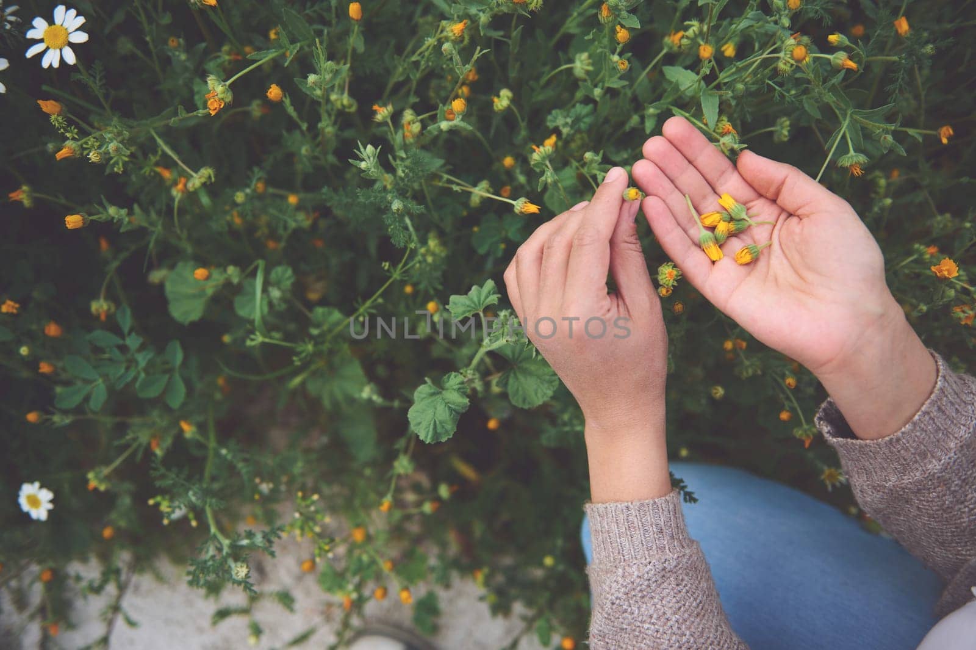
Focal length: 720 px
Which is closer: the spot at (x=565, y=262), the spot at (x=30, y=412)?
Of the spot at (x=565, y=262) and the spot at (x=30, y=412), the lower depth value goes to the spot at (x=565, y=262).
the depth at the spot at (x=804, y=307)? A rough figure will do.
Looking through the camera, the spot at (x=804, y=307) is about 0.54 m away.
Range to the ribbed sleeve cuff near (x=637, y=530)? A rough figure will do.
Relative to the camera, the ribbed sleeve cuff near (x=637, y=530) sits at a depth of 0.57 m.
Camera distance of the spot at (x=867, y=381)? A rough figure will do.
By my estimate, the spot at (x=867, y=381) is 0.54 m from the camera.
